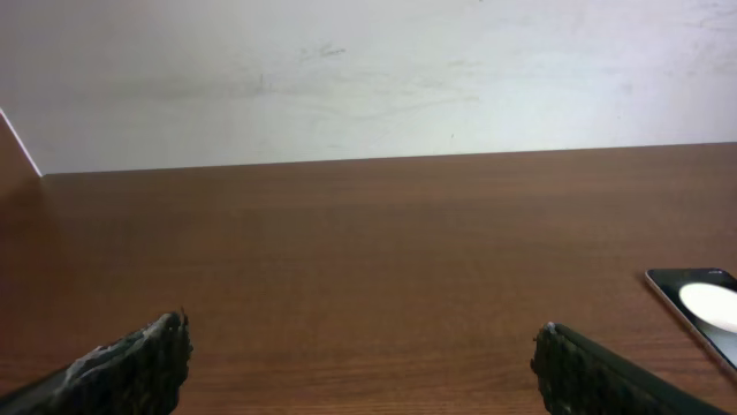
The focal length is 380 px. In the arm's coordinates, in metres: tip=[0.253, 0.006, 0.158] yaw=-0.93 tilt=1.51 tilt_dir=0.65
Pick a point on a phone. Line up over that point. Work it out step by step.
Phone: at (697, 289)
Where the gripper would land: below the image
Error right in the image ≈ 0.279 m
Error up in the image ≈ 0.181 m
Image right, in the arm's axes = (cos(yaw), sin(yaw)) = (cos(-0.93), sin(-0.93)) = (0.598, -0.802)
Image up, in the arm's axes = (-sin(yaw), cos(yaw)) = (0.802, 0.598)
Move = error right × image right + error up × image up = 0.279 × (0.598, -0.802) + 0.181 × (0.802, 0.598) = (0.312, -0.116) m
Goal = tip + move = (0.253, 0.006) + (0.312, -0.116) = (0.565, -0.110) m
Length of the move = √(0.312² + (-0.116)²) = 0.333 m
Lined up to begin with (within 0.02 m)? 0.333 ≥ 0.02, so no
